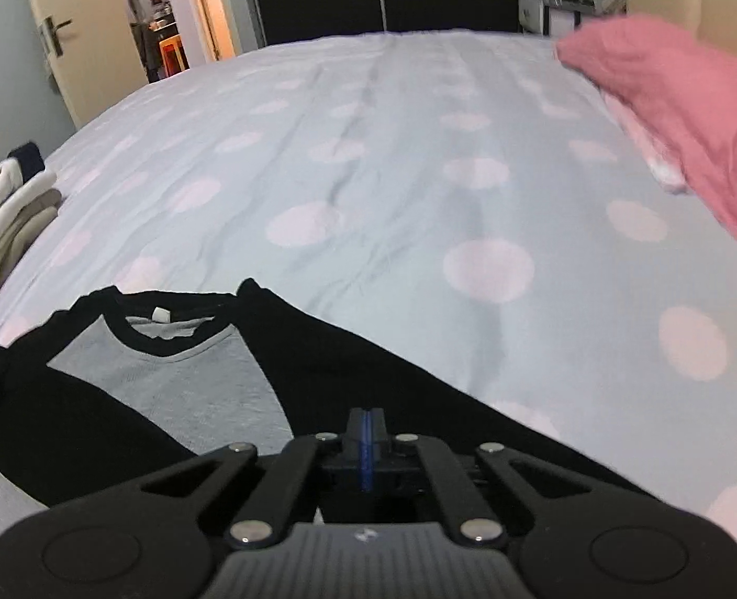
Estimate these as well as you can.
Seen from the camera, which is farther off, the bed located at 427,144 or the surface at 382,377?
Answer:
The bed located at 427,144
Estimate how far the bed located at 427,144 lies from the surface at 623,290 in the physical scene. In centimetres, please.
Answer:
Approximately 30.2 centimetres
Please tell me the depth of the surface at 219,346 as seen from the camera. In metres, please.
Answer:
Approximately 0.266 metres
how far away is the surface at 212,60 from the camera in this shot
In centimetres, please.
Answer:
Approximately 328.4 centimetres
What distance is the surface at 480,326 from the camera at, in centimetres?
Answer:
Approximately 26.7 centimetres
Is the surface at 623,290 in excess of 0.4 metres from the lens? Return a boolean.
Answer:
False
